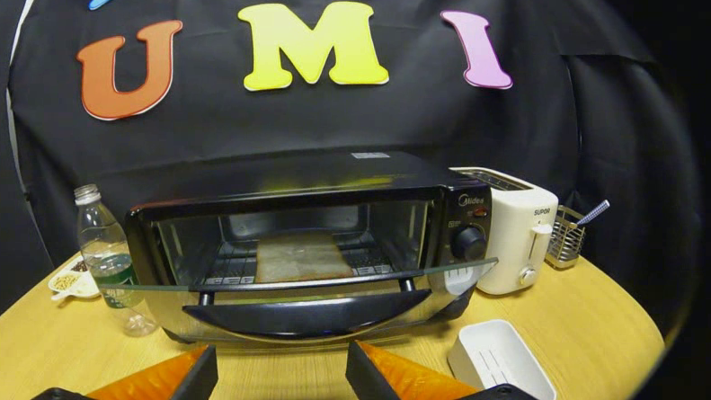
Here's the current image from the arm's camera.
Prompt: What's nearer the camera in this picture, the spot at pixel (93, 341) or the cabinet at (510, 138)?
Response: not in view

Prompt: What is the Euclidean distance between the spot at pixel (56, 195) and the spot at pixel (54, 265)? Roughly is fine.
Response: 250 mm

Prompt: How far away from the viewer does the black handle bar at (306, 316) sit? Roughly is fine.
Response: 140 mm

